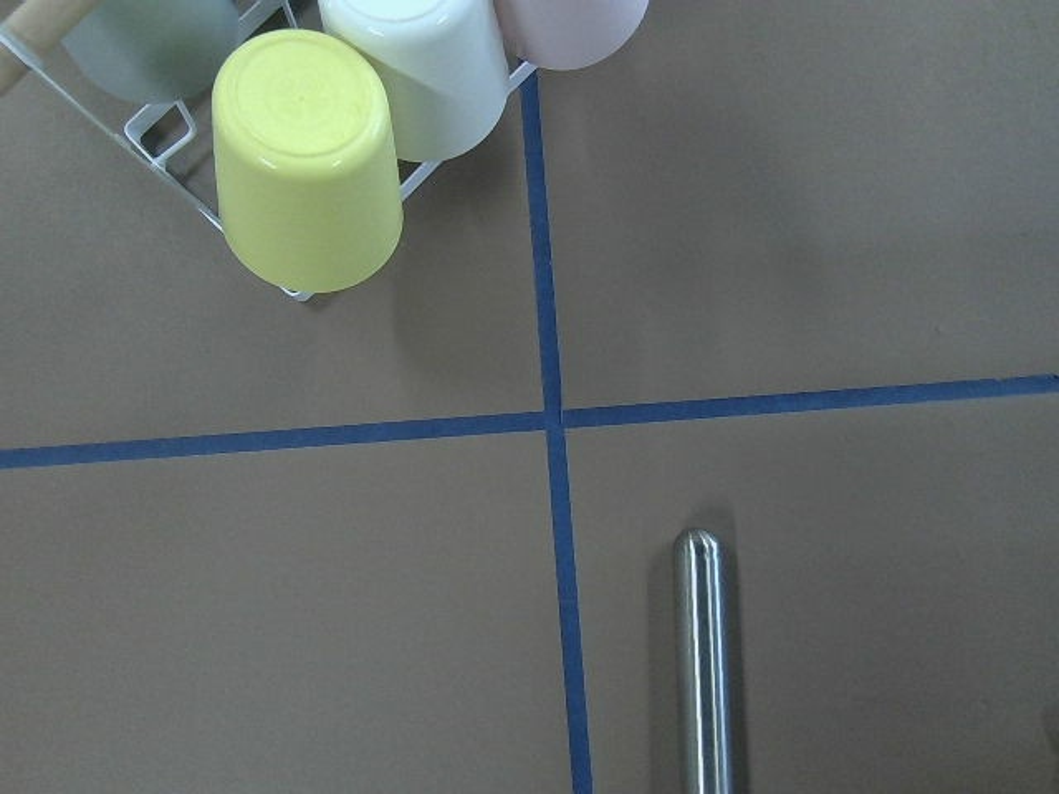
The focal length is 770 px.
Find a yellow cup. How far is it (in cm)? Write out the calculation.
Location: (303, 133)
Endpoints: (217, 171), (394, 151)
Size in pixels = √((394 − 217)² + (171 − 151)²) = 178 px
Real size ≈ 6.2 cm
Depth = focal length × real size ÷ size in pixels = 770 × 6.2 ÷ 178 = 26.8 cm
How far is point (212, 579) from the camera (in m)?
0.393
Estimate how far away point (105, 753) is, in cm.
38.5
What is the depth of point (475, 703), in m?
0.387
